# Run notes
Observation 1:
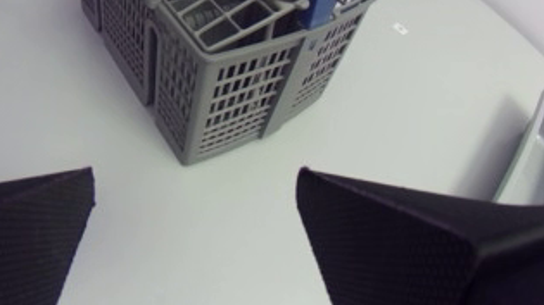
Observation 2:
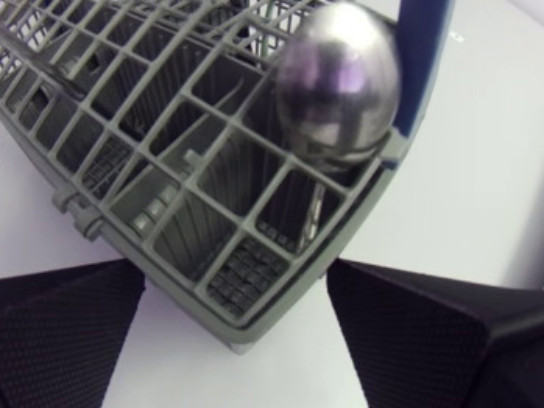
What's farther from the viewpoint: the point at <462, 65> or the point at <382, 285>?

the point at <462, 65>

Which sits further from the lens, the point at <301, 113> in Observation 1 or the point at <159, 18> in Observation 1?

the point at <301, 113> in Observation 1

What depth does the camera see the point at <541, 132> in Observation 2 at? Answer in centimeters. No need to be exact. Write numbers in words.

twenty-nine centimetres

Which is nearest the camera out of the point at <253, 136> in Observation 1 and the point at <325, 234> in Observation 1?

the point at <325, 234> in Observation 1

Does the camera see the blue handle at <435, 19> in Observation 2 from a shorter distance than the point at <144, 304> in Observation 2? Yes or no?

yes

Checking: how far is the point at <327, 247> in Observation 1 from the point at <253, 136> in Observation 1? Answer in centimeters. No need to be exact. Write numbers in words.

twenty-one centimetres

